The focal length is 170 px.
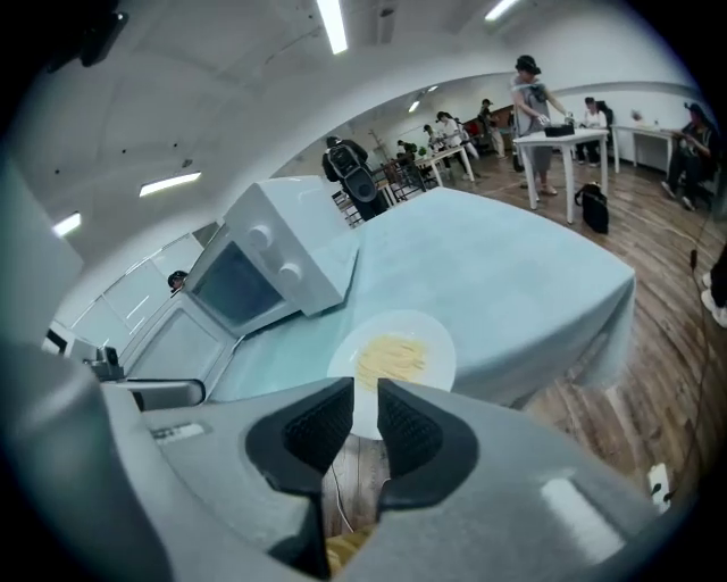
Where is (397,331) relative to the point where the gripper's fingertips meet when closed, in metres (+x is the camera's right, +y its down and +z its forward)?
(0.045, -0.006, 0.094)

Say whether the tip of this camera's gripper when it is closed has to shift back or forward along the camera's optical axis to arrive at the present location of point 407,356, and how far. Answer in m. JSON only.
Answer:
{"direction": "forward", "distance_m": 0.062}

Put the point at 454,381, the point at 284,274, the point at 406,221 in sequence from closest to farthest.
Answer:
the point at 454,381 < the point at 284,274 < the point at 406,221

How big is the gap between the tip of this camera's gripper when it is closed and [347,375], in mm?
97

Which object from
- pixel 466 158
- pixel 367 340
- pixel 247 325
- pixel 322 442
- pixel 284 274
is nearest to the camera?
pixel 322 442

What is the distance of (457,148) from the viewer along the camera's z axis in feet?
8.175

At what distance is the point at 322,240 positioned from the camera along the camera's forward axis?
307 millimetres

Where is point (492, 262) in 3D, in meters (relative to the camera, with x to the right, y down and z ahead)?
(0.181, -0.043, 0.209)

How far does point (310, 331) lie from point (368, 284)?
0.478 feet

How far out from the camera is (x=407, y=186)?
378.9 centimetres

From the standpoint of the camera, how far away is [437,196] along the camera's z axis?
22.73 inches

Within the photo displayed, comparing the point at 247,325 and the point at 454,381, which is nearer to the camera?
the point at 454,381

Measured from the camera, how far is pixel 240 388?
0.290 m

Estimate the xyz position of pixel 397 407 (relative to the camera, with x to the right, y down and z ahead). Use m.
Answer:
(0.016, 0.060, 0.078)

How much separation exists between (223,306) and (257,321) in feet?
0.416

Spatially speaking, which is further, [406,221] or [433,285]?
[406,221]

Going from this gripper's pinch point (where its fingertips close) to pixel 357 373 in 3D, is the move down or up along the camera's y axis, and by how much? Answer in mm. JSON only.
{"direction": "down", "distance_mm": 40}

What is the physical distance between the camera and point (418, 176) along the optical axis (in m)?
3.279

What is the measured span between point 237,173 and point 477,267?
475.8 centimetres

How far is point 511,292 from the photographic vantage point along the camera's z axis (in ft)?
0.528

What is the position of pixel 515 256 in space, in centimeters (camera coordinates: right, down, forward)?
(20.8, -5.0, 19.1)

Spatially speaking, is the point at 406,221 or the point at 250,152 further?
the point at 250,152

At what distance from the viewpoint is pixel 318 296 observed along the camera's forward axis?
30.1 cm

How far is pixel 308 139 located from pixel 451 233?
394.4 cm

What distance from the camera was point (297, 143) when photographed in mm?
2666

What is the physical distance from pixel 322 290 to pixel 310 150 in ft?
13.704

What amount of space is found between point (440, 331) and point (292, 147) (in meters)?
4.202
